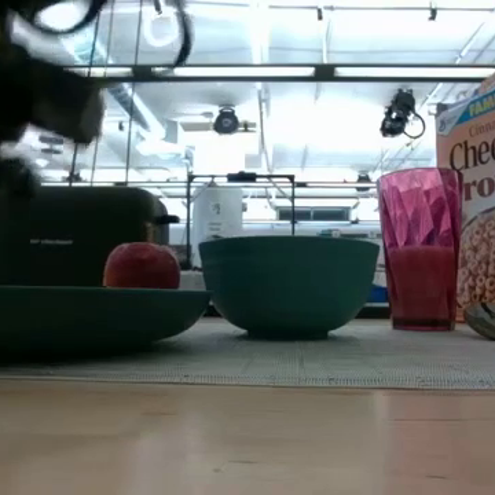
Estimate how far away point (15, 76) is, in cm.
26.0
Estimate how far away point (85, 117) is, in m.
0.281
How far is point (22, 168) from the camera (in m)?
0.324
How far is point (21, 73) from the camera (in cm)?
26.1
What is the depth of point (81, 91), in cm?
27.0
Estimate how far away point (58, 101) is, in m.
0.262
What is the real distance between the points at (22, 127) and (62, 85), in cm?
5.4
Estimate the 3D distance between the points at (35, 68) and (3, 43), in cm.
3.8
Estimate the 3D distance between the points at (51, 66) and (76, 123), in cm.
3.6
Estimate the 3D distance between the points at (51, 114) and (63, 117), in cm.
0.8
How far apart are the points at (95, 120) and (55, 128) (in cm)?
2.5
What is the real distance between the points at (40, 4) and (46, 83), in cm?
5.4
